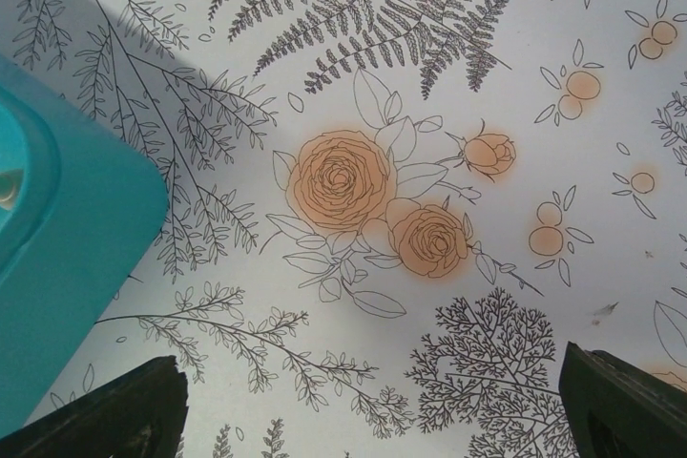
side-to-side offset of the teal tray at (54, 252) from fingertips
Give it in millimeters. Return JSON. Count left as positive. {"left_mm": 93}
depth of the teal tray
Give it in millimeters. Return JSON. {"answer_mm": 115}
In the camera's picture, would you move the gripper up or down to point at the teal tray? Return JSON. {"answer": "up"}
